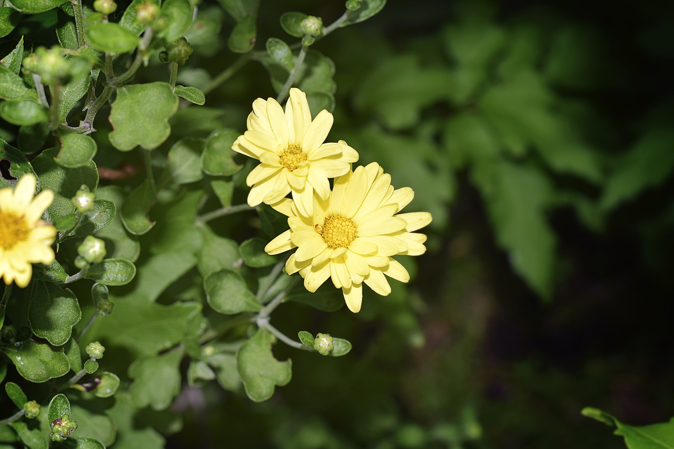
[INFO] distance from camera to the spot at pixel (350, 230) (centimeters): 22.4
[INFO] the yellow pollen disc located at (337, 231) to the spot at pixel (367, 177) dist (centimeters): 1.7
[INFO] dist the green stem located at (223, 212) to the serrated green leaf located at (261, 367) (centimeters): 4.8
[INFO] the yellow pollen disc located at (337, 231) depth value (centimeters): 22.2
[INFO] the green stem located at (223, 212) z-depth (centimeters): 24.5
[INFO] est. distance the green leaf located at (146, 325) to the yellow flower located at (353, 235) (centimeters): 7.5
